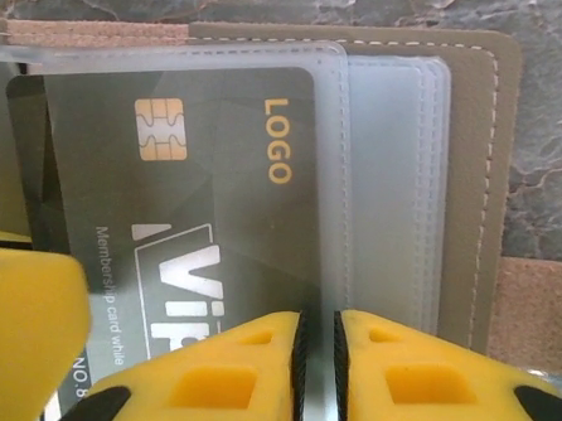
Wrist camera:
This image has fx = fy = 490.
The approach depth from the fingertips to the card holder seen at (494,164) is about 0.6 centimeters.
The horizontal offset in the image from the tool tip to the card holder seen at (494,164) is 3.0 centimeters right.
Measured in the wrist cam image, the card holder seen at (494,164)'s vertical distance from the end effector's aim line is 3.3 centimeters up.
